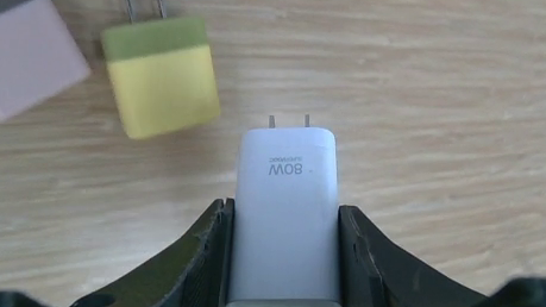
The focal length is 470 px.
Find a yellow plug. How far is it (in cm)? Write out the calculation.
Position in the image: (158, 58)
Edges: (107, 68), (208, 46)
Size in pixels = sqrt((208 - 107)**2 + (68 - 46)**2) = 103 px
Physical size ~ 4.0 cm
Distance = focal length * physical size / size in pixels = 470 * 4.0 / 103 = 18.3 cm
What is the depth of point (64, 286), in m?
0.205
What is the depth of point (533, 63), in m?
0.309
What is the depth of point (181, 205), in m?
0.222
